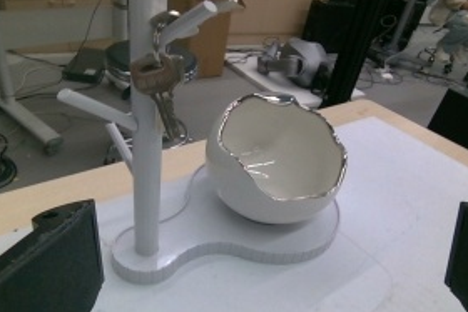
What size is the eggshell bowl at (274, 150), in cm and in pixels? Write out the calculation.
Physical size: about 12.3 cm
Edge pixels: (218, 123), (332, 199)
Size in the image = sqrt((332 - 218)^2 + (199 - 123)^2) = 137 px
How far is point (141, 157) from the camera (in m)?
0.245
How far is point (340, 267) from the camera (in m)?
0.351
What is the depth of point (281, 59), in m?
2.303
